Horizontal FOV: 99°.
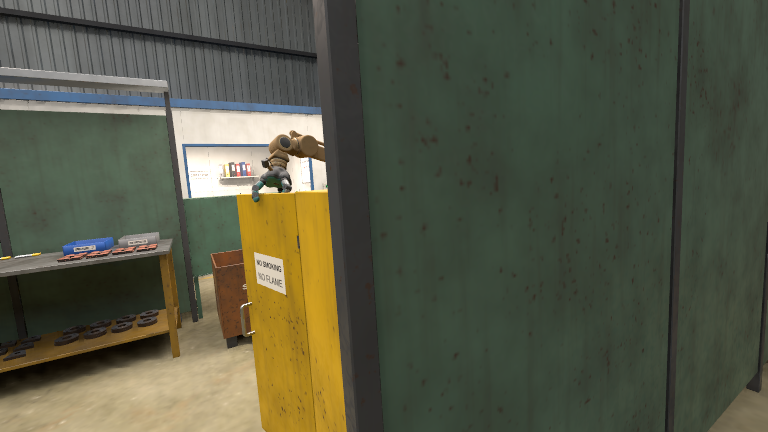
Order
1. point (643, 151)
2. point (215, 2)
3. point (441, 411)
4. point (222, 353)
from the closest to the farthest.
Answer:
1. point (441, 411)
2. point (643, 151)
3. point (222, 353)
4. point (215, 2)

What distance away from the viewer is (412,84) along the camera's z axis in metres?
0.55

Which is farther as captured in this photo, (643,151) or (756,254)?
(756,254)

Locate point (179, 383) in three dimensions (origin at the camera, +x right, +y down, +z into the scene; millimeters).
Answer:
(-1422, 1165, 2290)

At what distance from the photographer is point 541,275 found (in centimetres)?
77.0

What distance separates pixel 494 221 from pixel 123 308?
3.65m

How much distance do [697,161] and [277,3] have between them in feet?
34.16

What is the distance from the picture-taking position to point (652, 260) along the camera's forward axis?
106.8cm

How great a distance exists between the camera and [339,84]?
0.48 metres

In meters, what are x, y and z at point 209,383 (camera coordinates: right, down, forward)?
(-1.202, 1.154, 2.268)

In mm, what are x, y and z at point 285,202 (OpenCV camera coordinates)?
(-306, -42, 1025)

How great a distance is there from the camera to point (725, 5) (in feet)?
4.11

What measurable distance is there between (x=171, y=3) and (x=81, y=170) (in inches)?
283.97

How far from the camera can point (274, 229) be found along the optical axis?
1.10 meters

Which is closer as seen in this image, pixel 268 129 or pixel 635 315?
pixel 635 315

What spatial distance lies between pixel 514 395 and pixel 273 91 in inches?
384.98

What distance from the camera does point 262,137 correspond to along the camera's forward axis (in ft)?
17.85

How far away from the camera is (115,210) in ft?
9.76

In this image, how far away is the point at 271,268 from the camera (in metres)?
1.15

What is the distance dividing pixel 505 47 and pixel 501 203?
31.3 centimetres

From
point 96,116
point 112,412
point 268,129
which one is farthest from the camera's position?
point 268,129

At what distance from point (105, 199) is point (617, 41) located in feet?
12.26

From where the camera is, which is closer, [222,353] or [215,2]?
[222,353]
